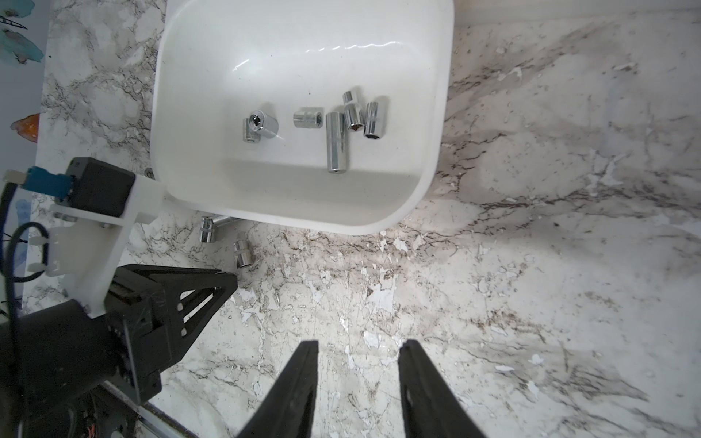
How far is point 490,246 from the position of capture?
0.606ft

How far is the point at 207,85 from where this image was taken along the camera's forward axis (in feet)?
0.826

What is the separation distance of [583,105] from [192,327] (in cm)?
33.3

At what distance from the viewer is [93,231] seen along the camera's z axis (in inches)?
6.15

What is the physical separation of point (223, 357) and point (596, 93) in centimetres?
39.5

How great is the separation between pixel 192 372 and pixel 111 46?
1.412 ft

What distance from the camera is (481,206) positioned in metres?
0.187

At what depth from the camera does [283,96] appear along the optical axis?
24.4 centimetres

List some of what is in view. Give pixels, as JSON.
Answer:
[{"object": "storage box", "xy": [288, 219]}]

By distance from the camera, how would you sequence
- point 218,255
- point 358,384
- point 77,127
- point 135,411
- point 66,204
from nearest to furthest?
point 66,204 → point 358,384 → point 218,255 → point 135,411 → point 77,127

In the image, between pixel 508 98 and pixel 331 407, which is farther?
pixel 331 407

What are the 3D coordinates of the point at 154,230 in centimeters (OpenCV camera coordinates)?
(-25.3, 1.5, 31.5)

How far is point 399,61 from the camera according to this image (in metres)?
0.202

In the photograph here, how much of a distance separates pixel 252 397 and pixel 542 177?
32.8 centimetres

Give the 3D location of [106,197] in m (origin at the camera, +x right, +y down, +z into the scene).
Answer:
(-0.149, -0.011, 0.148)

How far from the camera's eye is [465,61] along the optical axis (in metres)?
0.190

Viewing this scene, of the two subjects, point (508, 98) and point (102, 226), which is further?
point (508, 98)

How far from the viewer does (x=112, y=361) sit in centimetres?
15.8
